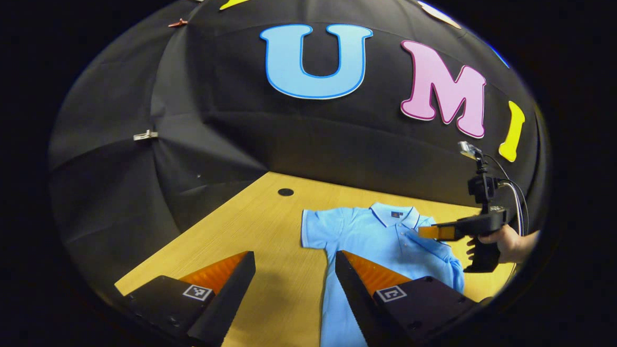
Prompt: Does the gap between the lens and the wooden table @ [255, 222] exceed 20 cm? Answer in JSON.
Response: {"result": true}

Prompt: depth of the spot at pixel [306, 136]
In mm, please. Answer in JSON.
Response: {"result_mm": 519}

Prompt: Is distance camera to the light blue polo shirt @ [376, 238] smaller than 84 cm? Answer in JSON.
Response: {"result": true}

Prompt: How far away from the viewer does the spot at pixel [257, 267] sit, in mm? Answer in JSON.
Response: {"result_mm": 256}

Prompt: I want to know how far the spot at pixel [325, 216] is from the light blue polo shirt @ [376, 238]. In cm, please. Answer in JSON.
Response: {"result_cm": 15.0}

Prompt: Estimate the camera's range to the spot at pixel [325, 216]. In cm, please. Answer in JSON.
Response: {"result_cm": 42.9}

